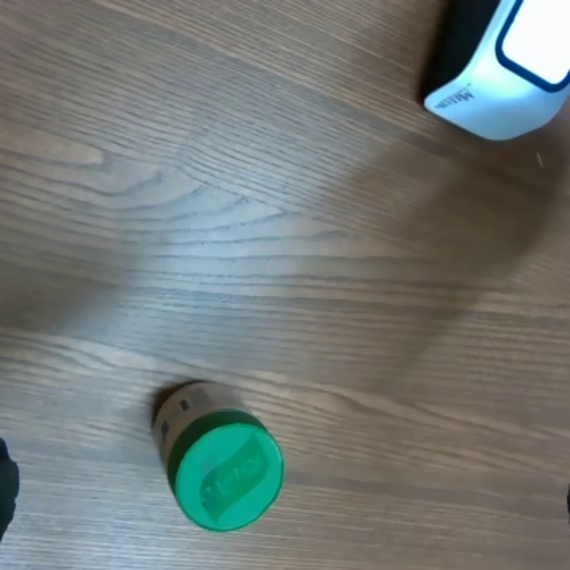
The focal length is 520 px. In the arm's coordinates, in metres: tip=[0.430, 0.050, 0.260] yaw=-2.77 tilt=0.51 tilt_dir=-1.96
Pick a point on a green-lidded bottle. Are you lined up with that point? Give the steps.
Green-lidded bottle: pixel (219, 448)
Spot straight below the gripper: (121, 299)
Error right in the picture ≈ 0.044 m
Error up in the picture ≈ -0.075 m
Picture right, in the arm's axes = (cos(yaw), sin(yaw)) = (cos(-2.77), sin(-2.77)) = (-0.932, -0.363)
Picture up, in the arm's axes = (-sin(yaw), cos(yaw)) = (0.363, -0.932)
Move = error right · picture right + error up · picture up = 0.044 · (-0.932, -0.363) + (-0.075) · (0.363, -0.932) = (-0.068, 0.054) m
New position = tip + move = (0.430, 0.050) + (-0.068, 0.054) = (0.362, 0.104) m
Length of the move = √((-0.068)² + 0.054²) = 0.087 m
Lined up (within 0.02 m)? 0.087 ≥ 0.02, so no
